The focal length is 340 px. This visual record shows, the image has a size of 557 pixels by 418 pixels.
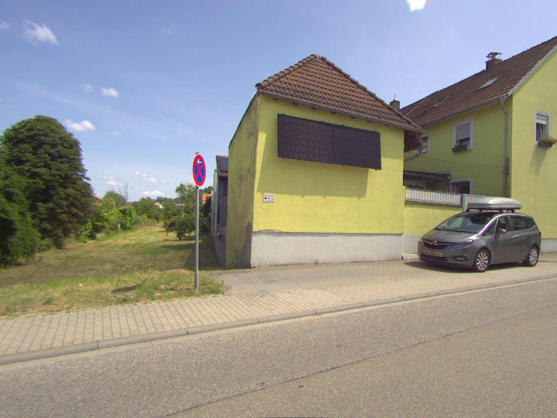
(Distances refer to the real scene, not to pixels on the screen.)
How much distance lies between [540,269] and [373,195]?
16.6ft

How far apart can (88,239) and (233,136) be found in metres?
38.0

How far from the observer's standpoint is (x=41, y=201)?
3160cm

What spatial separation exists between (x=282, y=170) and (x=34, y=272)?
16634 millimetres

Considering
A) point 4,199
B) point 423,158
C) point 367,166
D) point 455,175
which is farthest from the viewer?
point 4,199

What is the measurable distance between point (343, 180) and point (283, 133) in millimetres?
2329

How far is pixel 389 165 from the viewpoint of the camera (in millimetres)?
10829

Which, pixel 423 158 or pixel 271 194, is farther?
pixel 423 158

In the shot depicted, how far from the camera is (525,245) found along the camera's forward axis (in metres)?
10.2

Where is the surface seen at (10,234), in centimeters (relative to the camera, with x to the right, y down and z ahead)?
(-1621, 148, 2158)

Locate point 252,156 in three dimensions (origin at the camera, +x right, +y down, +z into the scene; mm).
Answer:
(-654, -1308, 8985)

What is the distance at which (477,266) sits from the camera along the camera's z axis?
9.24 meters

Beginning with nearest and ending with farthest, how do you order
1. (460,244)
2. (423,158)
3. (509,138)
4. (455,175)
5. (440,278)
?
(440,278), (460,244), (509,138), (455,175), (423,158)

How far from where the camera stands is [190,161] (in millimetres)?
6221

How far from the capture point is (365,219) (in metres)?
10.5

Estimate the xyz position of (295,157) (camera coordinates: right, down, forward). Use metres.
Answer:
(0.49, -1.37, 9.46)

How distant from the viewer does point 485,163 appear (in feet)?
47.5

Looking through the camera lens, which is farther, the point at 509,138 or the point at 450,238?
the point at 509,138

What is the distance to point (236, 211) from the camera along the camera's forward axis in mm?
11809

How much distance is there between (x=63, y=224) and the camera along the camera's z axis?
111 ft

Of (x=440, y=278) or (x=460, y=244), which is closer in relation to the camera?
(x=440, y=278)

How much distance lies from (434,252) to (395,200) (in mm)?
2117

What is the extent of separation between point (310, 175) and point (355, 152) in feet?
5.06
